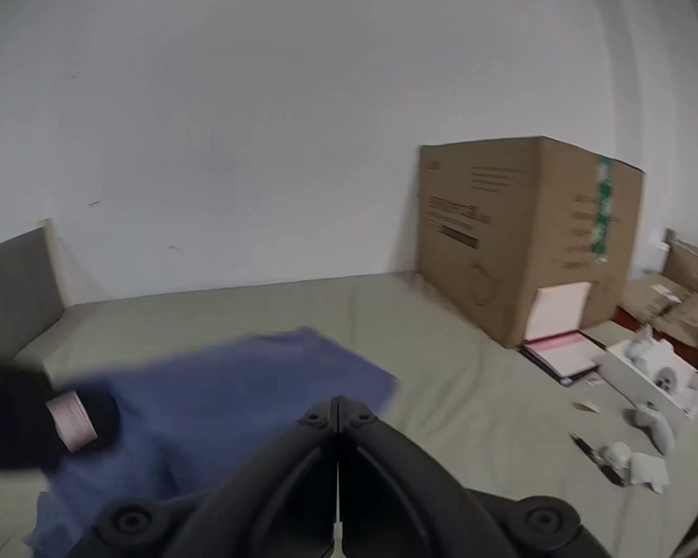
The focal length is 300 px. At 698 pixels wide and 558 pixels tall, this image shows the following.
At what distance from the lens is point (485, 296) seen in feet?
2.43

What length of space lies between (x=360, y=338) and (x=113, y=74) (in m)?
1.26

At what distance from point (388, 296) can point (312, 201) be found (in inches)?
16.81

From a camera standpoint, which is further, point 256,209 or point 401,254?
point 401,254

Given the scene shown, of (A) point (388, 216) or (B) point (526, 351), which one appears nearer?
(B) point (526, 351)

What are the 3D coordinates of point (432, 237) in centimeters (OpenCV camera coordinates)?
(30.0, -14.9, 103.0)

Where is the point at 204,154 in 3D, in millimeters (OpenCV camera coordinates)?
(-491, -429, 879)

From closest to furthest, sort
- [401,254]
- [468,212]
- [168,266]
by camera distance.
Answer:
[468,212] < [168,266] < [401,254]

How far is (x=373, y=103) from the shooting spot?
0.94 metres

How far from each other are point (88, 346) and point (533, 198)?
1208 mm

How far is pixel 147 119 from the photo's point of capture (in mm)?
778

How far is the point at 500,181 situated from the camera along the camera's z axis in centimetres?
63.5

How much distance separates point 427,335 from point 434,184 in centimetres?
54.1

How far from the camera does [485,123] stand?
1.03 m

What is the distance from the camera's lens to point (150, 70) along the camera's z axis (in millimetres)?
712

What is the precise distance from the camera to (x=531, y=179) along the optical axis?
53.4 cm

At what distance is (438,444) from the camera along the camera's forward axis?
40.8 cm

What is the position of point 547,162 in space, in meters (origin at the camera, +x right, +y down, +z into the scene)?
(0.414, -0.240, 0.496)

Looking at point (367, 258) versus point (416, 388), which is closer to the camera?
point (416, 388)

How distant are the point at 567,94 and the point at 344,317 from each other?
5.057 ft

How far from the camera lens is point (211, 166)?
90.0cm

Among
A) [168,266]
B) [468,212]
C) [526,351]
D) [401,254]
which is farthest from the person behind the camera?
[401,254]

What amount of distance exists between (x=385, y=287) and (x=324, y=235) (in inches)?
11.62
